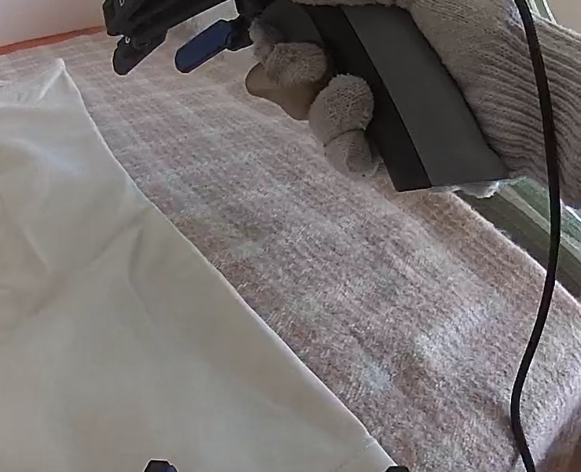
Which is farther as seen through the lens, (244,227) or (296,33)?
(244,227)

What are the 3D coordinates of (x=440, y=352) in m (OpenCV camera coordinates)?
(0.063, 0.047, 0.190)

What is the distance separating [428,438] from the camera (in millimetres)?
158

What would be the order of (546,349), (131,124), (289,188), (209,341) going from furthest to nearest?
(131,124)
(289,188)
(546,349)
(209,341)

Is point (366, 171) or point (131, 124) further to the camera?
point (131, 124)

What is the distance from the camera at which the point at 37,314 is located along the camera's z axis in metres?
0.16

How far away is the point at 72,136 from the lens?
0.936 feet

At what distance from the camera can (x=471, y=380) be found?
183 millimetres

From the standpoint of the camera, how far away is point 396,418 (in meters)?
0.16

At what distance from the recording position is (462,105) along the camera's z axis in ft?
0.51

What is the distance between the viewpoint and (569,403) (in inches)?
7.49

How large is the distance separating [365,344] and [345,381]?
0.83 inches

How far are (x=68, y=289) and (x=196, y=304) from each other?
0.05m

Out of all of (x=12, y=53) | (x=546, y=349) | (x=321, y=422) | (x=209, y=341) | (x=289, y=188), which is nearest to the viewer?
(x=321, y=422)

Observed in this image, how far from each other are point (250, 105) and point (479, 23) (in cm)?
23.8

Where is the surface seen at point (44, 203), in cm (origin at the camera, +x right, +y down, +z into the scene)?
(-11.7, -2.0, 21.2)

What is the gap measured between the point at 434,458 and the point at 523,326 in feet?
0.32

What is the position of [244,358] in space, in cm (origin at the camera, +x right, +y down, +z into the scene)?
(-1.7, 4.4, 17.0)

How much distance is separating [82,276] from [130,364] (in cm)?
4.7

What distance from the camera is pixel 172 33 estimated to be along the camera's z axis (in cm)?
51.0

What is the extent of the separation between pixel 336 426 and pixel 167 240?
11.1 cm

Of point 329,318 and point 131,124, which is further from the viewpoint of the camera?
point 131,124

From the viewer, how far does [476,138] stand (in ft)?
0.51
